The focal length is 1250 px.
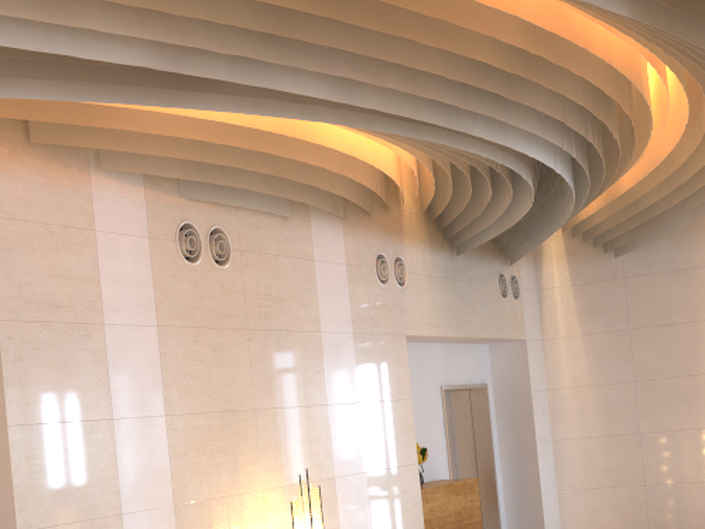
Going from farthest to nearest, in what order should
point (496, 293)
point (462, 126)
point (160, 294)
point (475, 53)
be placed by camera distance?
point (496, 293) → point (160, 294) → point (462, 126) → point (475, 53)

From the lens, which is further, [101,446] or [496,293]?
[496,293]

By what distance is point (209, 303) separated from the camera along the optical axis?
9.66 metres

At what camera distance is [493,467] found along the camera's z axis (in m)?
15.6

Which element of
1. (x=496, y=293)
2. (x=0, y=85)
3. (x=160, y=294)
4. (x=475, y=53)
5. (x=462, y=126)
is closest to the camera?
(x=0, y=85)

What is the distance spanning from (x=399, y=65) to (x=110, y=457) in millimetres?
3259

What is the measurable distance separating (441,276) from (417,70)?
651cm

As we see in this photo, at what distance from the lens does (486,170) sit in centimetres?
1058

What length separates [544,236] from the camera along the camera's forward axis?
13.5m

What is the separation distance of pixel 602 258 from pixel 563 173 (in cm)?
633

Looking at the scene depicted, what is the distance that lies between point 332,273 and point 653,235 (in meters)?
4.71

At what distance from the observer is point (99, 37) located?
576 centimetres

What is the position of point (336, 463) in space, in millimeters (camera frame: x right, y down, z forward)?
(-137, 1765, 11054)

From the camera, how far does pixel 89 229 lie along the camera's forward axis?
8.52 meters

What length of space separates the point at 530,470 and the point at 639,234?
10.6 ft

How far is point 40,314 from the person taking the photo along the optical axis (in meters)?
7.94

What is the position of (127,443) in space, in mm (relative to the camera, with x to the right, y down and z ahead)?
(-1548, 1226, 8508)

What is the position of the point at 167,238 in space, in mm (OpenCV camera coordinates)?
(-1370, -190, 9304)

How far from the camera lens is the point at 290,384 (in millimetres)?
10548

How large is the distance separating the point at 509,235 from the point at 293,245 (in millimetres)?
4323

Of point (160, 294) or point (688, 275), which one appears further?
point (688, 275)

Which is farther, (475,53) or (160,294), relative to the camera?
(160,294)

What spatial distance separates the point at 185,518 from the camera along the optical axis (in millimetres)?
8959
